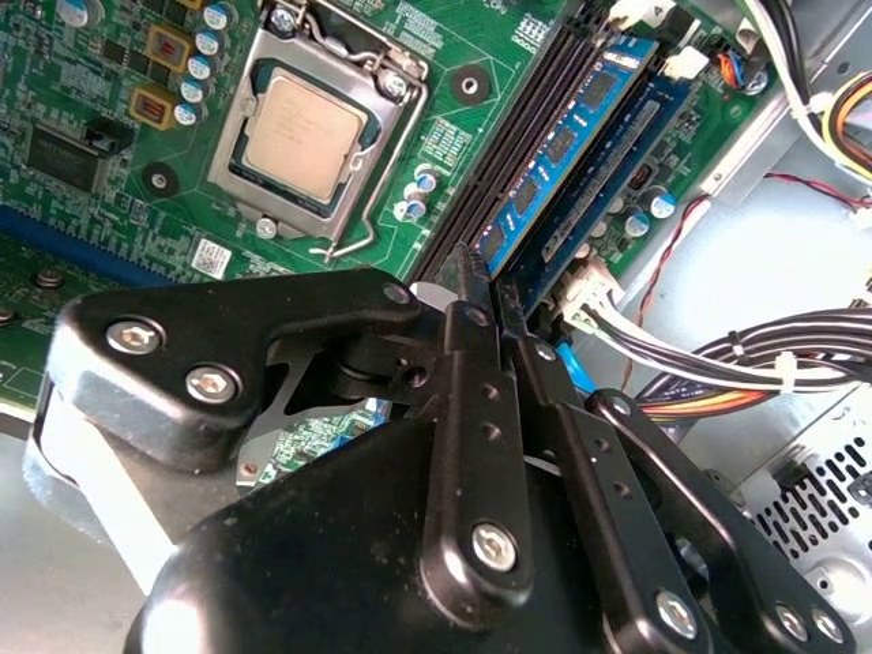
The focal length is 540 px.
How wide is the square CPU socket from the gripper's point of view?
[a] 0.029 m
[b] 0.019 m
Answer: [a] 0.029 m
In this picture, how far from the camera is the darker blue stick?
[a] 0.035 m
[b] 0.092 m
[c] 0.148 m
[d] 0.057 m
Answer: [c] 0.148 m
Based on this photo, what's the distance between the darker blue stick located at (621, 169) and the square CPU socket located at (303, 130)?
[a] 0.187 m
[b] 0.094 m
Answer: [b] 0.094 m
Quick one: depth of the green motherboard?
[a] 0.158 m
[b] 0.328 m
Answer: [a] 0.158 m
